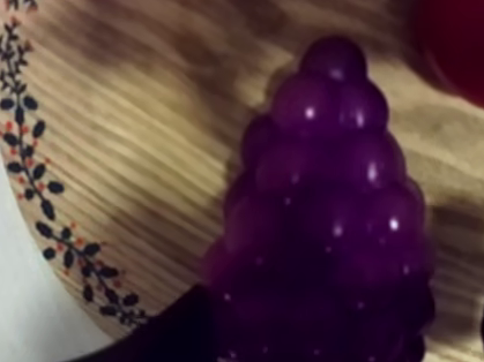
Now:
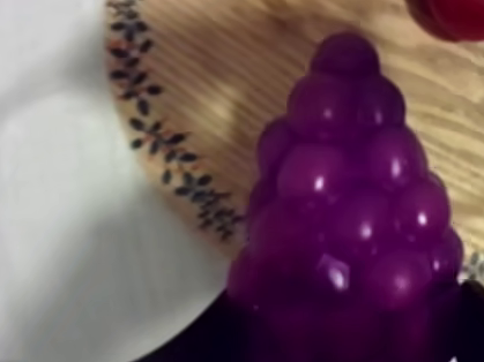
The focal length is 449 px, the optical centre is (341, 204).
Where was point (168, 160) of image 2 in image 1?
[86, 274]
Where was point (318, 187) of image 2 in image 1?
moved
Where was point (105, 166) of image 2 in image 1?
[29, 267]
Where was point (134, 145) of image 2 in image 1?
[46, 255]
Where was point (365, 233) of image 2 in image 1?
moved
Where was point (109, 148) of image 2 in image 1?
[29, 247]
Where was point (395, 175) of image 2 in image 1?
moved
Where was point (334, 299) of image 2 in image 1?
moved
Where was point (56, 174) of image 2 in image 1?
out of view
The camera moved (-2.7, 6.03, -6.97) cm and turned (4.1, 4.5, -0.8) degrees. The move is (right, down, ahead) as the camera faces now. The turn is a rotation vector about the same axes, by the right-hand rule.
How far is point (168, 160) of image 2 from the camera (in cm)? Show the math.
Same point in image 1: (86, 274)
Lens distortion: too large to triangulate
Depth by eye ≈ 21.7 cm
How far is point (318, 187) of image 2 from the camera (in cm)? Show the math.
Same point in image 1: it moved, so can't triangulate
Depth by eye ≈ 10.9 cm
